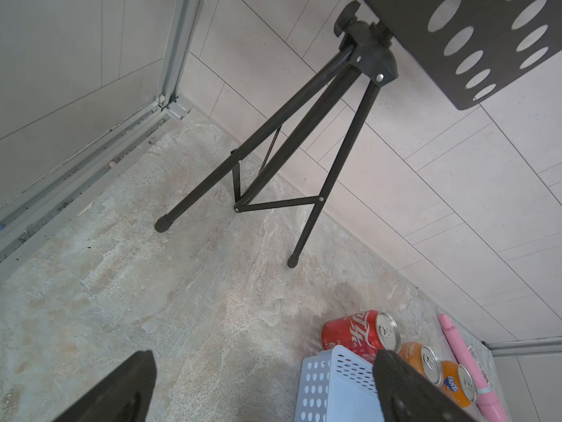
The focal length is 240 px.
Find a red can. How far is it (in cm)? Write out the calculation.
Position in the image: (366, 331)
Edges: (324, 349), (398, 329)
Size in pixels = sqrt((398 - 324)**2 + (349 - 329)**2) = 77 px
Real size ~ 11.6 cm
Depth = focal length * real size / size in pixels = 240 * 11.6 / 77 = 36.2 cm
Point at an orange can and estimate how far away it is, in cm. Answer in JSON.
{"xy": [458, 386], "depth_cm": 38.3}
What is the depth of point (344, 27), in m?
0.212
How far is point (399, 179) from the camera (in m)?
0.505
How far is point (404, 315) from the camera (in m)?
0.577
